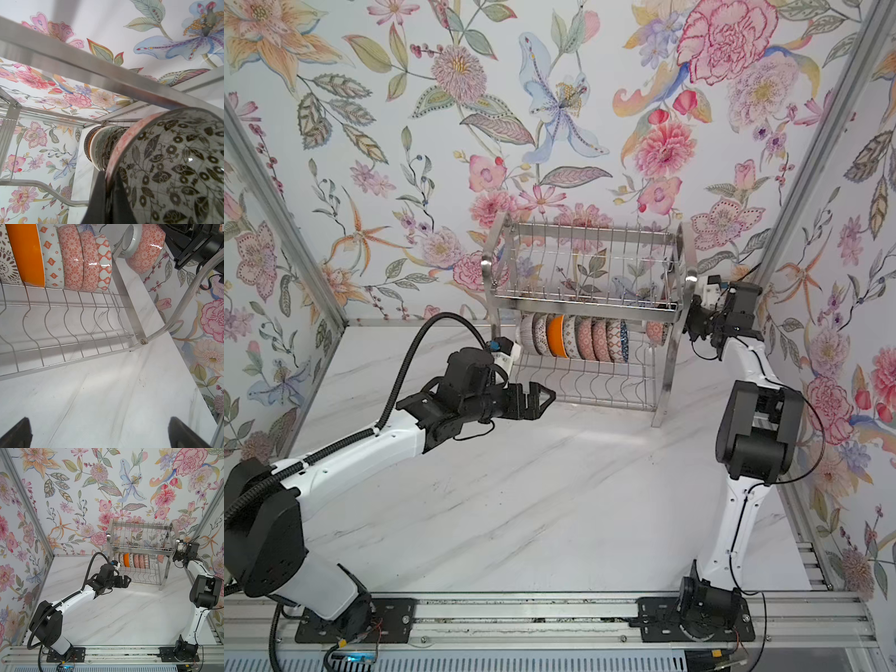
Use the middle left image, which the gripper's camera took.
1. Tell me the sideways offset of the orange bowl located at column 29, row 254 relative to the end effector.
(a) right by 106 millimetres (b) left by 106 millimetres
b
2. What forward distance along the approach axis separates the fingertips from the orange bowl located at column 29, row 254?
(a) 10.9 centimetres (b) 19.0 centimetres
b
